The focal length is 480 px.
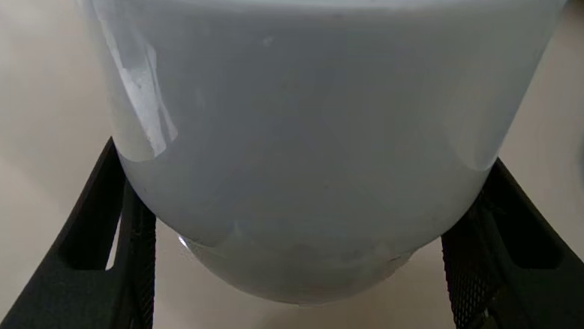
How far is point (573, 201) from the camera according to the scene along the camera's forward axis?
0.638 ft

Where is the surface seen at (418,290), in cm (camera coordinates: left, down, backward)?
(-4.3, 4.3, -17.2)

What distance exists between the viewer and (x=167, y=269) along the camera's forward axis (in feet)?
0.59

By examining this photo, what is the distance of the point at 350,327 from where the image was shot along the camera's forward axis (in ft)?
0.54

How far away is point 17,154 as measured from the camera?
221mm

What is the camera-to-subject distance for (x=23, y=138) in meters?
0.23

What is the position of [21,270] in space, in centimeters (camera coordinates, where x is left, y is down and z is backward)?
(10.4, 4.0, -18.0)

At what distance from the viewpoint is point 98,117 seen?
23.6cm

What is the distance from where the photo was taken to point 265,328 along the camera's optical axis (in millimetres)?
165

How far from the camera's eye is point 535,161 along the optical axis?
0.21 m

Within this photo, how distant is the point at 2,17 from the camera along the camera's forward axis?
0.991ft
